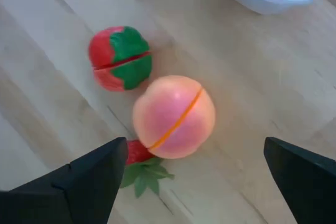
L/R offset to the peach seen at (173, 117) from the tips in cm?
From here, 1.5 centimetres left.

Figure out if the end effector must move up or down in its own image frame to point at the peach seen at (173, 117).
Needs to go up.

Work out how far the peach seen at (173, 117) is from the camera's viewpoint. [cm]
I'd say 11.3 centimetres.

